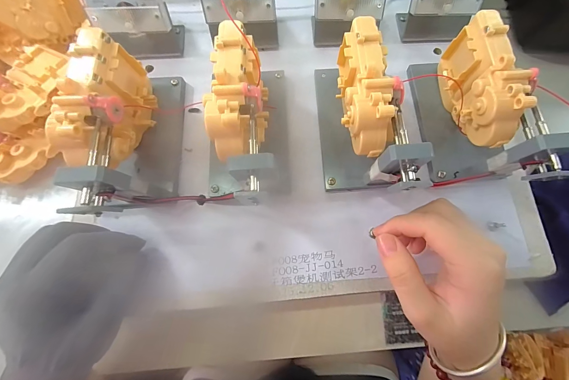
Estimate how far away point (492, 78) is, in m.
0.210
